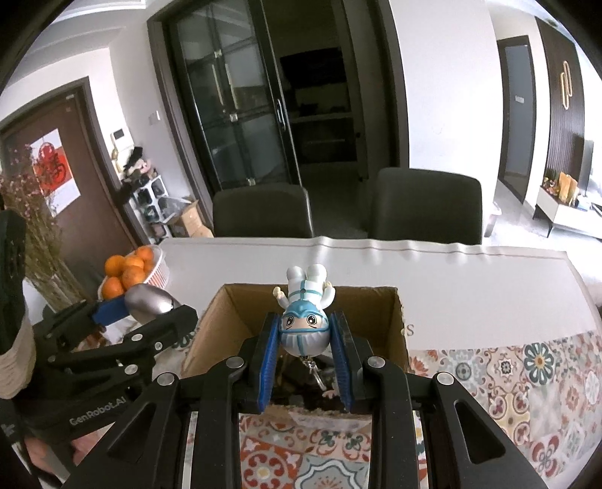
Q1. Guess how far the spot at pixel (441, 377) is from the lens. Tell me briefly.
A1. Around 6 cm.

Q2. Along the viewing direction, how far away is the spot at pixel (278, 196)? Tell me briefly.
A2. Close to 67 cm.

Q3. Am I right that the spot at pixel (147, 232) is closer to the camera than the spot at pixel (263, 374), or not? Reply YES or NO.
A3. NO

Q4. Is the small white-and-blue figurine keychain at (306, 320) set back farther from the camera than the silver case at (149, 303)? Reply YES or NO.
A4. NO

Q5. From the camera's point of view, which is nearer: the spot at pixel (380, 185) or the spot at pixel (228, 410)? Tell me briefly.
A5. The spot at pixel (228, 410) is closest.

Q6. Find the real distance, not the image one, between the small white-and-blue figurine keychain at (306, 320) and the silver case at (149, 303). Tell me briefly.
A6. That's roughly 11 cm.

